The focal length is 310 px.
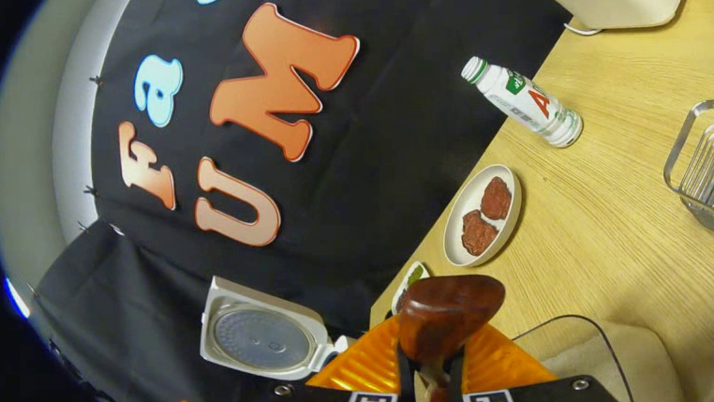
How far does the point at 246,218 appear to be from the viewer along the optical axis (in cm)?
92.8

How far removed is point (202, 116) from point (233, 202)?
311mm

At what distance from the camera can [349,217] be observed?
0.877 metres

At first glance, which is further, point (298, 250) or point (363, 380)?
point (298, 250)

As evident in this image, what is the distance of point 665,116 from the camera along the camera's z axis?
18.7 centimetres

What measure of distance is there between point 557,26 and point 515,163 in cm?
43.5

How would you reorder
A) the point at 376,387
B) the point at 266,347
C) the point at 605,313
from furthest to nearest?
the point at 266,347 → the point at 605,313 → the point at 376,387

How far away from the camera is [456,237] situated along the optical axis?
0.577 m

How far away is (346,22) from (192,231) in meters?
0.924

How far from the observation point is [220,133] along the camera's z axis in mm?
770

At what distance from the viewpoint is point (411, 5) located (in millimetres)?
534

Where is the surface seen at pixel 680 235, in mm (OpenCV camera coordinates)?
(274, 45, 146)

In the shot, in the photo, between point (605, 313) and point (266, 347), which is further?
point (266, 347)

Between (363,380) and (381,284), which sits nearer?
(363,380)

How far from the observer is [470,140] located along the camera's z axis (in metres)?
0.696

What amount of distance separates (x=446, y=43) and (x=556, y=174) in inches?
16.71

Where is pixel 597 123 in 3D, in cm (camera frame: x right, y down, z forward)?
(32.7, -12.0, 30.8)

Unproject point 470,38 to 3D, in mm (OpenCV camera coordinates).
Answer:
(239, -416, 555)

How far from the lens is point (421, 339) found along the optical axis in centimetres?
8.9

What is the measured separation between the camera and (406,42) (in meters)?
0.585

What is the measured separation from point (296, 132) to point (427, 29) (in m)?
0.421

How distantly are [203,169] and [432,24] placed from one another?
77.2 centimetres

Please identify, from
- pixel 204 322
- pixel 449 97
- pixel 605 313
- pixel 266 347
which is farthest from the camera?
pixel 449 97
